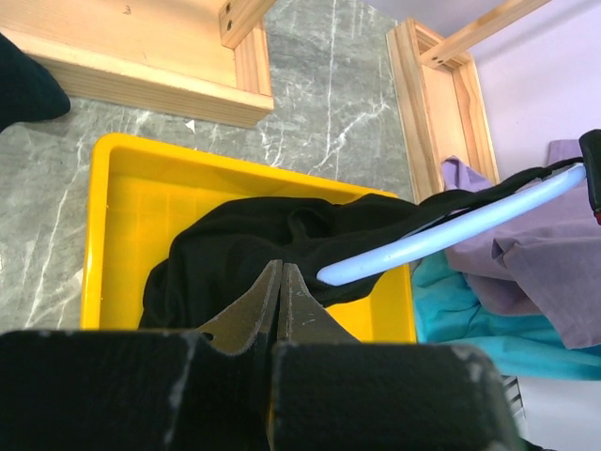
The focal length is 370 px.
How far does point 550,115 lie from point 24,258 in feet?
2.72

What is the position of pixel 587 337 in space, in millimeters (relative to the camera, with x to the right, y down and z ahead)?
(276, 105, 348)

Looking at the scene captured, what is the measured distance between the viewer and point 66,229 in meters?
0.30

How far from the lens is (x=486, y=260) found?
470 mm

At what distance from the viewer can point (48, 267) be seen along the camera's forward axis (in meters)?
0.29

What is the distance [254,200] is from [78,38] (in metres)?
0.22

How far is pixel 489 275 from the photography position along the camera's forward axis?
1.544ft

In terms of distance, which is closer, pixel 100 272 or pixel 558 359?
pixel 100 272

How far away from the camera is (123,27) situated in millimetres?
360

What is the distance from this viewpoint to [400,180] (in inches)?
24.13

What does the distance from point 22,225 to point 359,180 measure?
408 millimetres

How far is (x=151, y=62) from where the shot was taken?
37.3 cm

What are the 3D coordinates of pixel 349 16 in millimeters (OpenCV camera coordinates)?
(84, -353, 609)

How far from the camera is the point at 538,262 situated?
35.9 cm

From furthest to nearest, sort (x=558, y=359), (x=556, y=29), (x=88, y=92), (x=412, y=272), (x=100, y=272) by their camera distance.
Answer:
(x=556, y=29) > (x=412, y=272) > (x=558, y=359) > (x=88, y=92) > (x=100, y=272)

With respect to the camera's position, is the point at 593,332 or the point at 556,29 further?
the point at 556,29

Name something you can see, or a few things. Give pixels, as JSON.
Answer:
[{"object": "thin light-blue plastic hanger", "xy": [451, 235]}]

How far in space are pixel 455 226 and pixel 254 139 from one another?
0.931ft
